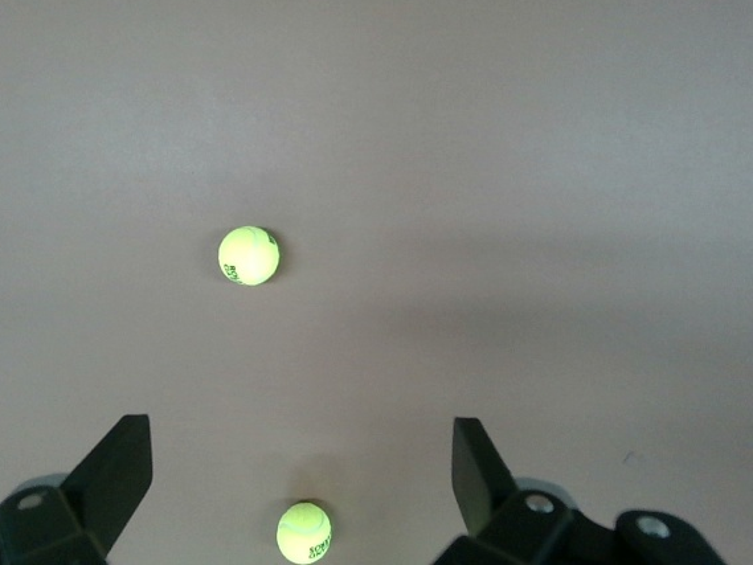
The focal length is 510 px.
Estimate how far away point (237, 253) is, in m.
0.574
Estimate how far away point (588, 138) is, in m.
0.605
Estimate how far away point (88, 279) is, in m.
0.632
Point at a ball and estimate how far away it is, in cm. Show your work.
Pixel: (305, 531)
Edges: (277, 533), (330, 533)
Apparent size = 330 - 277 = 53 px
True size ≈ 6.4 cm
Distance from the camera = focal length × true size / apparent size = 510 × 6.4 / 53 = 61.6 cm
